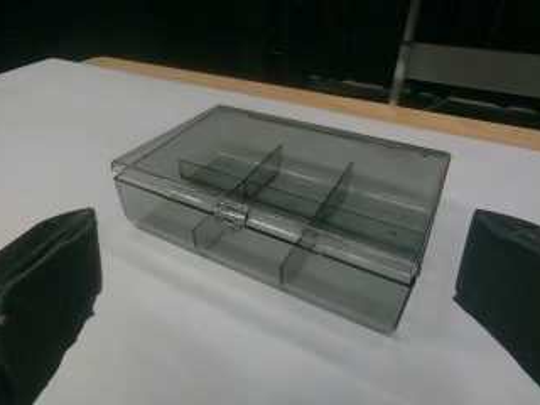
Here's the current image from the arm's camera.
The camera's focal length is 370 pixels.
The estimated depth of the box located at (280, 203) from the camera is 277 mm.
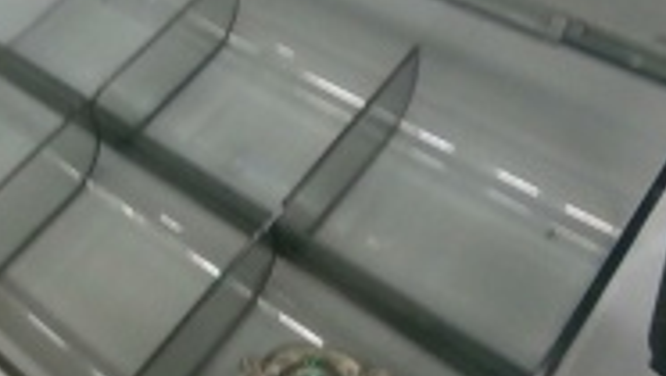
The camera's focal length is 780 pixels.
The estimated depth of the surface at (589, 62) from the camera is 173 mm.
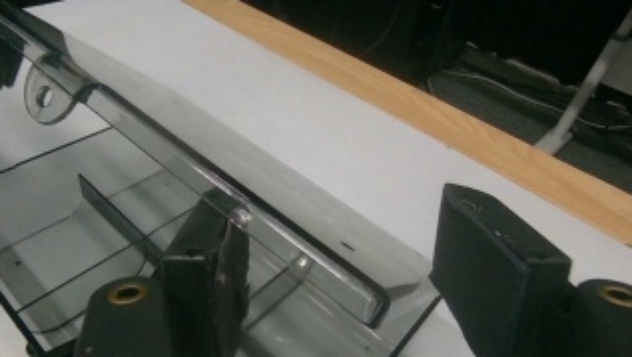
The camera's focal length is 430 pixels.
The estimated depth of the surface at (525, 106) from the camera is 1756 mm.
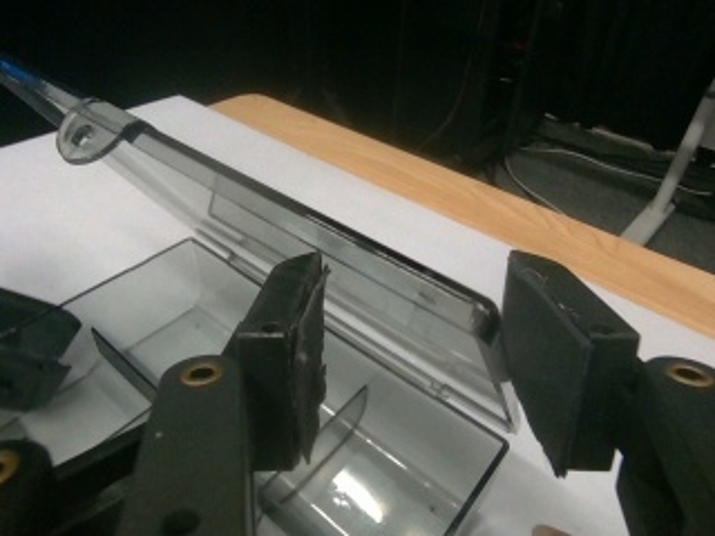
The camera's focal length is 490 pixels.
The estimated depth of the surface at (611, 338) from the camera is 66 mm.
